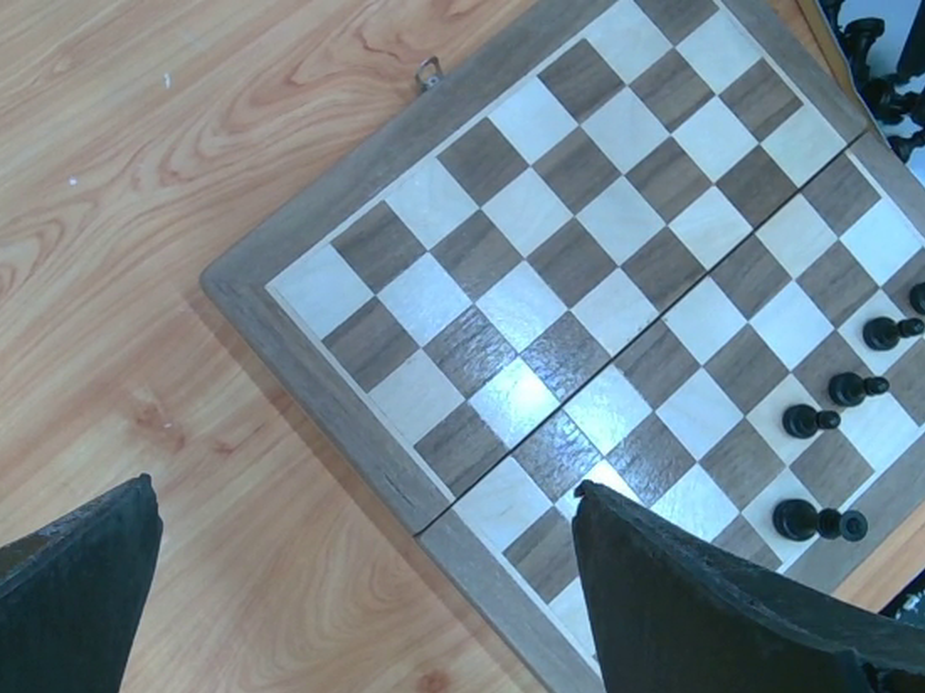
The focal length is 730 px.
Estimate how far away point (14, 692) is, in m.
0.088
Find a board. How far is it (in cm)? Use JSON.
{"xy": [523, 221], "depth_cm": 32.1}
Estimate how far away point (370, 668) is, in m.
0.325
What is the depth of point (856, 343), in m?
0.331
